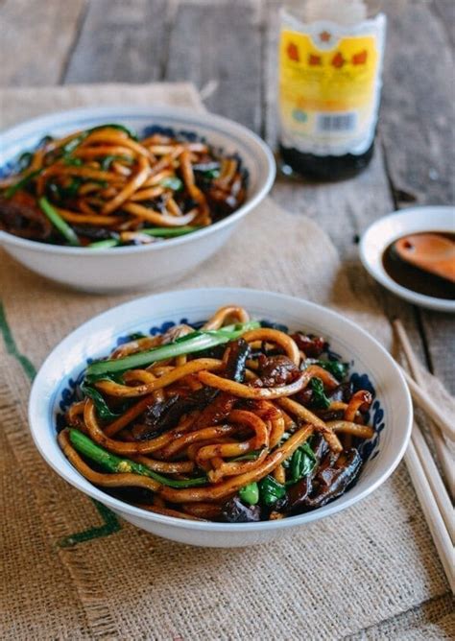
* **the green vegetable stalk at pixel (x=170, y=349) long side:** 9.4 cm
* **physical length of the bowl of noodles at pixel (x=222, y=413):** 19.5 cm
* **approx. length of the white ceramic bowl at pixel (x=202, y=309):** 20.3 cm
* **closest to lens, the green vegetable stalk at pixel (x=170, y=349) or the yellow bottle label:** the green vegetable stalk
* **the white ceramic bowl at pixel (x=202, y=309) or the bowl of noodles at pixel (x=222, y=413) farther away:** the white ceramic bowl
